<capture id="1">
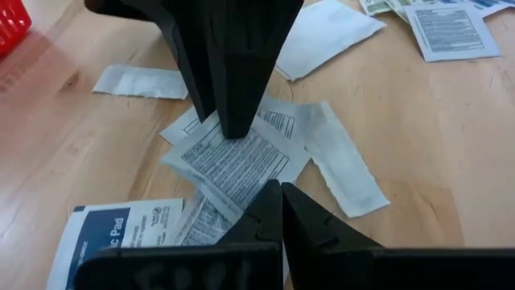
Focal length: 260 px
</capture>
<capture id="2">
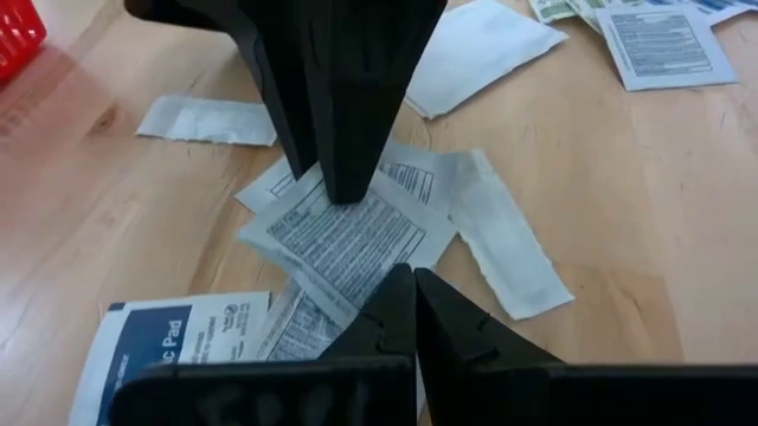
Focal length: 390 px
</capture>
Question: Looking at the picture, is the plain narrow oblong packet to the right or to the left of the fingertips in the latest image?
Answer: right

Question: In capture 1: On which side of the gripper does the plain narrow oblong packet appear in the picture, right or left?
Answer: right

